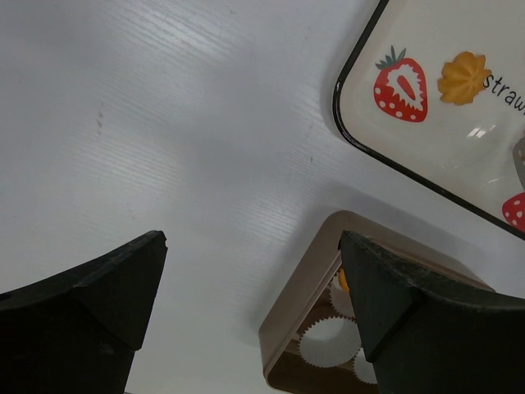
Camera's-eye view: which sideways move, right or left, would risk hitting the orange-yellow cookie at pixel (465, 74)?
right

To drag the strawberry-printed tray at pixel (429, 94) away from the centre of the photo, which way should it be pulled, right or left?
right

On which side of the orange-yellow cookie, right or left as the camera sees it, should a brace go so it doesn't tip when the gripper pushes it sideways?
right

